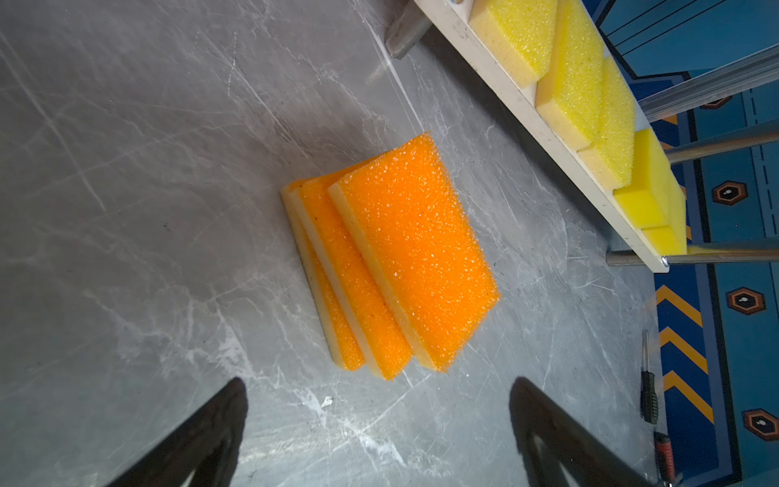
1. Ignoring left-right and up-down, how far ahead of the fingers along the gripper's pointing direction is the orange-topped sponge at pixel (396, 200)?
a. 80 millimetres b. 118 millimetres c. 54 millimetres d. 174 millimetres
a
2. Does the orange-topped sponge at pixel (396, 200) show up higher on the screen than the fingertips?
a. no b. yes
b
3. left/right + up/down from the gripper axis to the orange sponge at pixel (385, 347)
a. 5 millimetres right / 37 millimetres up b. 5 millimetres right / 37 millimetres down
b
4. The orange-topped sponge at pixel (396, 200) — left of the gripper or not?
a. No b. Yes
a
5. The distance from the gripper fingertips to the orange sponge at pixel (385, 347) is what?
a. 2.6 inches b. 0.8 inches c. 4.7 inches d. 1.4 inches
a
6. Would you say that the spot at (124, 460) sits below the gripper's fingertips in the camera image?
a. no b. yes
b
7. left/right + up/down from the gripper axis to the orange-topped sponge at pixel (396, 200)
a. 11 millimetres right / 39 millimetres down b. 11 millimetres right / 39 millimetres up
b
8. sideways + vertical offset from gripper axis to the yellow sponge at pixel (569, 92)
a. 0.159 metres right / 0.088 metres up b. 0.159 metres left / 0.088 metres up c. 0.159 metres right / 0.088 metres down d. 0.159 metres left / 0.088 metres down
a
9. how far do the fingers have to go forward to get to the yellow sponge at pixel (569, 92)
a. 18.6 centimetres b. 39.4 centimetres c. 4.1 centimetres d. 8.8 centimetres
a
